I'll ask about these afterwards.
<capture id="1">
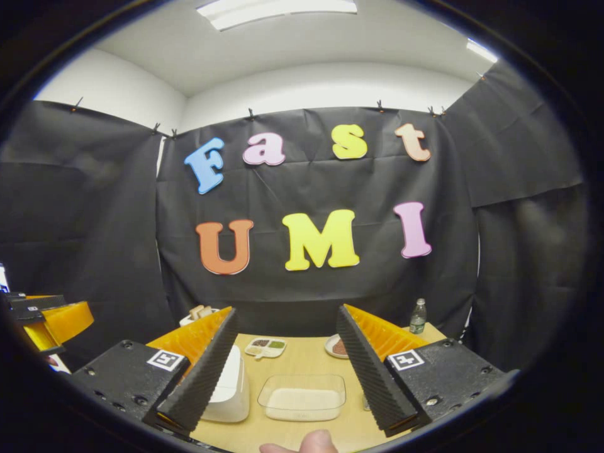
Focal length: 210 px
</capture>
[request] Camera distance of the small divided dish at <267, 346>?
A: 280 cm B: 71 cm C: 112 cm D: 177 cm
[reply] B
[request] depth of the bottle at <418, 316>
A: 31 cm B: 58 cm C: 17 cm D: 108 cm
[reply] B
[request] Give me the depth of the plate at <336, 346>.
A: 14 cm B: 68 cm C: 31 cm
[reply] B
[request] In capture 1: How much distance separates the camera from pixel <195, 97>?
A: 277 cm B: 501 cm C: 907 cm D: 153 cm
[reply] D
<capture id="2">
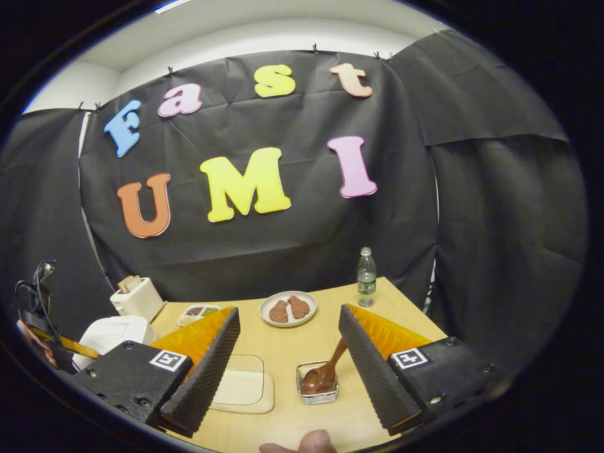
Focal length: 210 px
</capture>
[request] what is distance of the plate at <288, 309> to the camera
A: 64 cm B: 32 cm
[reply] A
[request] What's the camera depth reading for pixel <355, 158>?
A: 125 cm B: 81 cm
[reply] B
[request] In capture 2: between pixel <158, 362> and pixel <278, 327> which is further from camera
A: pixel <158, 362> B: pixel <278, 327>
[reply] B
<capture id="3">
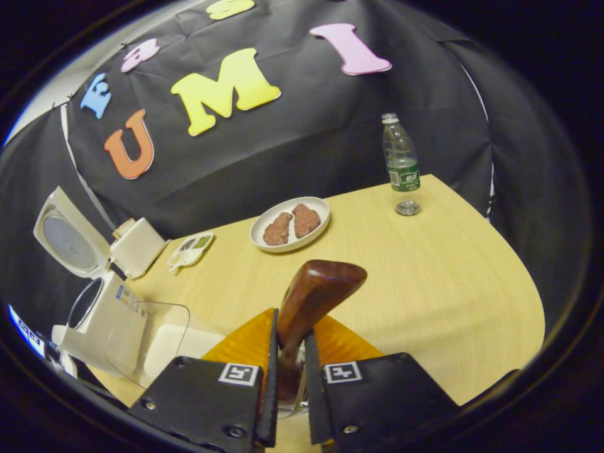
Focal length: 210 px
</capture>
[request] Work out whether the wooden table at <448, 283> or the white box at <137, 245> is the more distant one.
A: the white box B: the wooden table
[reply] A
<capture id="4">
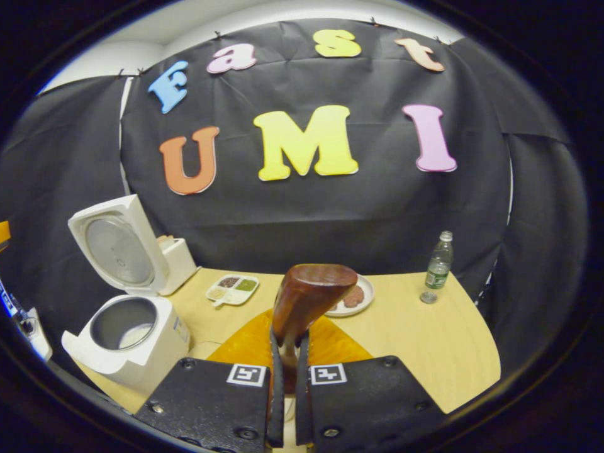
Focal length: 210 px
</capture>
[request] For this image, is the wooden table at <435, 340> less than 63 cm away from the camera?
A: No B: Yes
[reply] B
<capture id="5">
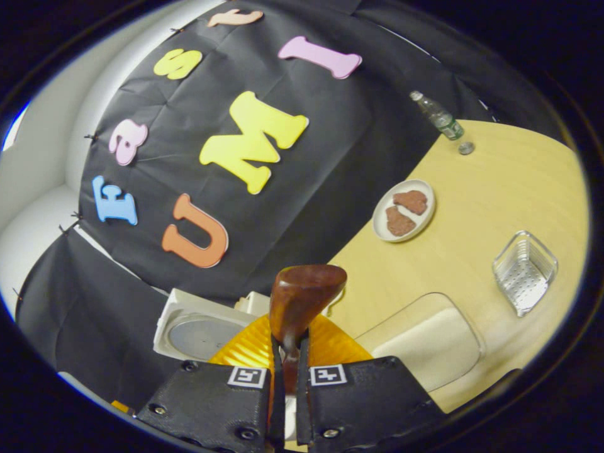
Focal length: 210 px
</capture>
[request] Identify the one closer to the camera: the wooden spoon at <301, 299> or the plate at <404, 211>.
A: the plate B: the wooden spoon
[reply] B
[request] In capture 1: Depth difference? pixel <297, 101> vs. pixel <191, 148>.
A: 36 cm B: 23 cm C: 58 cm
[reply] A
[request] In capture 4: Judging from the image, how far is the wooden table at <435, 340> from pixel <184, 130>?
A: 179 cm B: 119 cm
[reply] B
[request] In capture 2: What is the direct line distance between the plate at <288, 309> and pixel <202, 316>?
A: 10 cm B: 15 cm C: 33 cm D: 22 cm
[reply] C
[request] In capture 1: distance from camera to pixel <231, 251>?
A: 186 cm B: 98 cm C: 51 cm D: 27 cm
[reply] B
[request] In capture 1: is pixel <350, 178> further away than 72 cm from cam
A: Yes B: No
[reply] A
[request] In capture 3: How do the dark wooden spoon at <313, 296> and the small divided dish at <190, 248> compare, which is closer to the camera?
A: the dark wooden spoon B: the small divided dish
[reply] A
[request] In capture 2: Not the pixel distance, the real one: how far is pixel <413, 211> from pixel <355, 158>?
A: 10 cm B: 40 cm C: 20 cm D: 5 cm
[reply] B
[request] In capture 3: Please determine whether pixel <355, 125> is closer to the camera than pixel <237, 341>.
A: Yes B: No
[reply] B
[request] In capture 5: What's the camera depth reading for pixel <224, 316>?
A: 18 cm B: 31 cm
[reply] B
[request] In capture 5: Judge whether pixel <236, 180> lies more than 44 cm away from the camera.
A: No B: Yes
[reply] B
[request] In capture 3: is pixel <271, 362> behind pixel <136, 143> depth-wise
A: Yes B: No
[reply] B
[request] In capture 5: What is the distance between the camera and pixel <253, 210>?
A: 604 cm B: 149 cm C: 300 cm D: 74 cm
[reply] D
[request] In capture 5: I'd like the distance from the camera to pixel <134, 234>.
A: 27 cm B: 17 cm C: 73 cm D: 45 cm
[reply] C
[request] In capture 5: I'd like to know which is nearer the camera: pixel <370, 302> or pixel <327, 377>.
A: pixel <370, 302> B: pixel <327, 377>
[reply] B
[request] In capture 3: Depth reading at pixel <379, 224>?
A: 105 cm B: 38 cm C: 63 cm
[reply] B
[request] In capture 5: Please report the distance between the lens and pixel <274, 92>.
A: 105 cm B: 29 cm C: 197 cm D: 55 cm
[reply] D
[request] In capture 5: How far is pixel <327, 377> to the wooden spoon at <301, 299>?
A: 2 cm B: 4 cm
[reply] B
